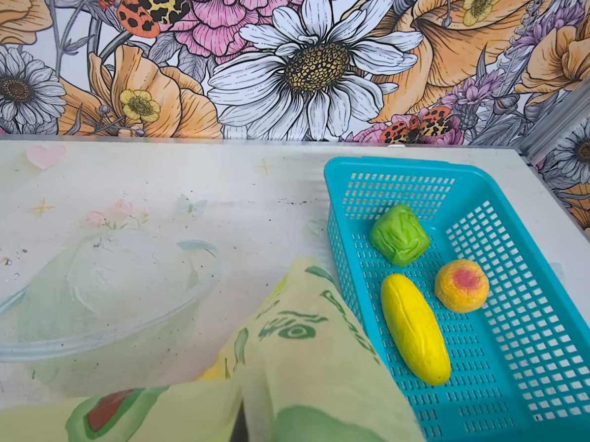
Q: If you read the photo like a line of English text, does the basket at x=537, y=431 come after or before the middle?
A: after
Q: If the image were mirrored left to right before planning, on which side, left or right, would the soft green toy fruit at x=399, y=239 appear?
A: left
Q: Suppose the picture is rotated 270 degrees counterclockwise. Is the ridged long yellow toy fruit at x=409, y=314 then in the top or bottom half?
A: bottom
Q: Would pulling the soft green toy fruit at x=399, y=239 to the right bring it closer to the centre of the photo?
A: no
